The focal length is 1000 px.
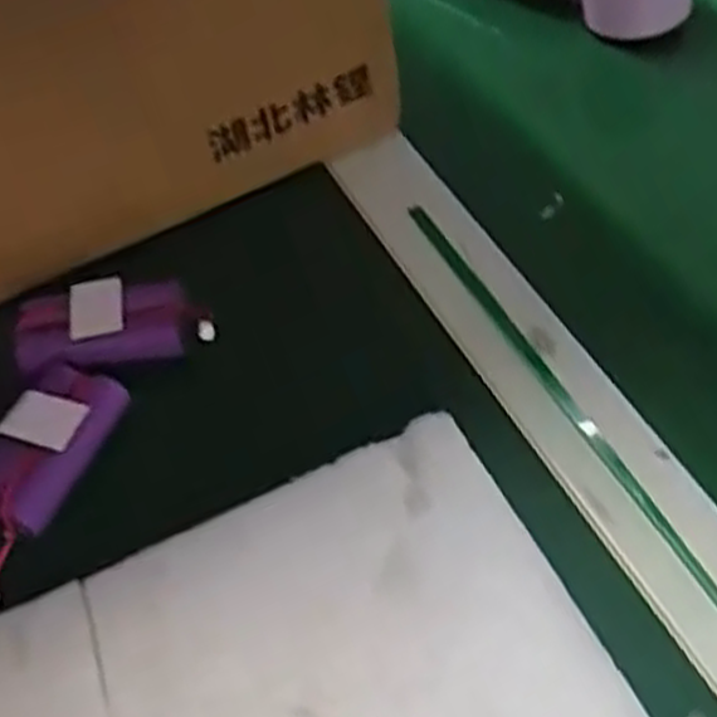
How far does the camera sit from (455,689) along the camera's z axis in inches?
11.77

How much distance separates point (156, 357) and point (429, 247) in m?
0.129

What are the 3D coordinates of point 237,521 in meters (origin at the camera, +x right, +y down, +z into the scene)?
(-0.042, 0.056, 0.346)

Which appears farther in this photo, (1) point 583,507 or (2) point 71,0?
(2) point 71,0

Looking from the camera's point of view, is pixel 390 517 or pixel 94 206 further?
pixel 94 206

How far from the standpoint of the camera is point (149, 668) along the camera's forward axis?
0.314m

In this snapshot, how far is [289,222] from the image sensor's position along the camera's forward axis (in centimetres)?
46.9

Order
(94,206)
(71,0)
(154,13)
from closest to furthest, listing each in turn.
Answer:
(71,0), (154,13), (94,206)

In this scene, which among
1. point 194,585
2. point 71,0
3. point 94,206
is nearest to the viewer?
point 194,585

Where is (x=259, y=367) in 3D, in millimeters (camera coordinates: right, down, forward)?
(-43, 4, 435)

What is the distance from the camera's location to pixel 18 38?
1.439 feet

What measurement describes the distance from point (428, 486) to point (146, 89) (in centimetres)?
29.5

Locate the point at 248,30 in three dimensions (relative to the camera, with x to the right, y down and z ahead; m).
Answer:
(-0.058, -0.173, 0.533)

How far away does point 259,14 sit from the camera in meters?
0.522

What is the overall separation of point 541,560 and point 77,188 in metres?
0.382

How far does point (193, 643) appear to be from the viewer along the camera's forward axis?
0.318m

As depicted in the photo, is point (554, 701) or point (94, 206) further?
point (94, 206)

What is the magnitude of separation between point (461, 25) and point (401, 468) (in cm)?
27.2

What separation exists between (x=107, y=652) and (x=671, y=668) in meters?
0.178

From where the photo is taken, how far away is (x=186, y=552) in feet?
1.117

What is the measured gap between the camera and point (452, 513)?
1.104ft

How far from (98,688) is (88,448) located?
0.099m

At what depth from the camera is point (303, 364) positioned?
437 millimetres
